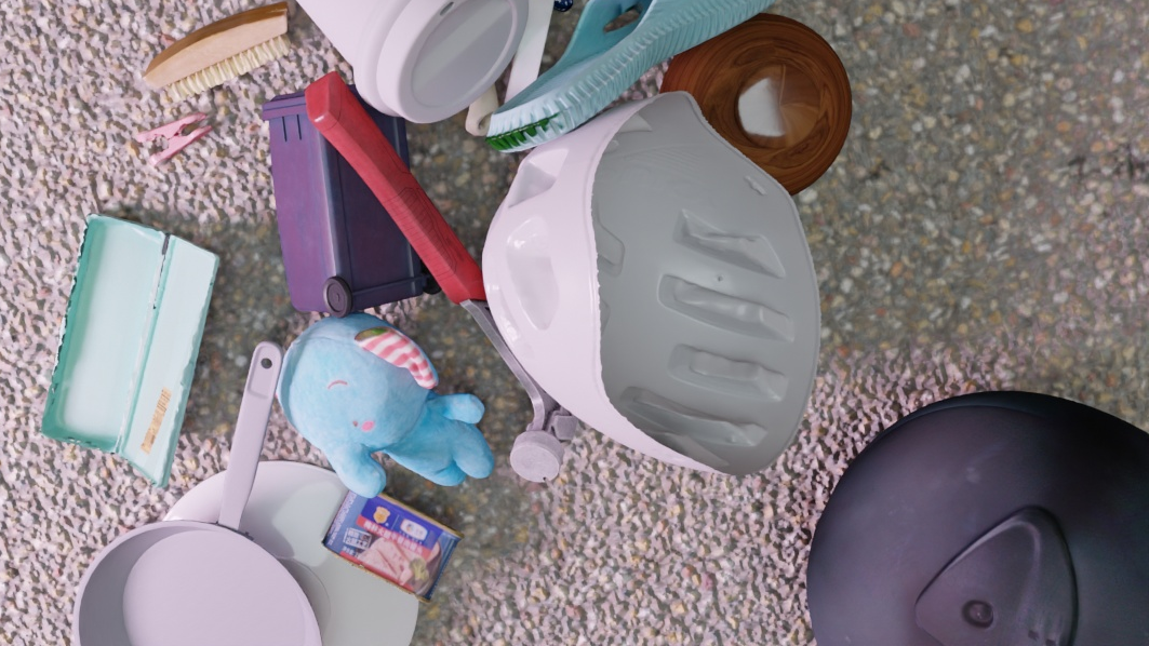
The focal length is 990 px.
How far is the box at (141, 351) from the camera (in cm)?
77.2
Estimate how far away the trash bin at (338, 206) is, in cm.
72.7
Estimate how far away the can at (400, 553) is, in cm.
77.7
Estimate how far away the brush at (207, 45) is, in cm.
74.8
